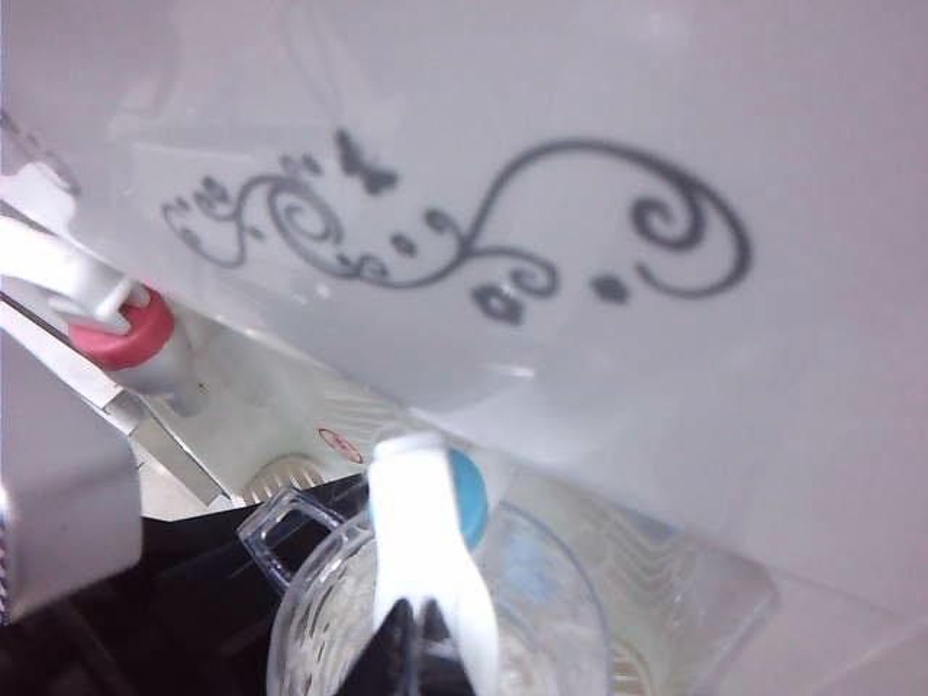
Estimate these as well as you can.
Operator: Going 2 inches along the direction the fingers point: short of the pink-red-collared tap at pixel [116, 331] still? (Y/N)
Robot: Y
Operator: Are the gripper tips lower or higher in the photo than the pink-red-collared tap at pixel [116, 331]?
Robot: The gripper tips are lower in the photo.
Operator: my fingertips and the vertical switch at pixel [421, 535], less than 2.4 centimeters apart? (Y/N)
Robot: Y
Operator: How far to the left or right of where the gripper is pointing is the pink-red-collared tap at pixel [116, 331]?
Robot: Maybe 8.6 centimeters left.
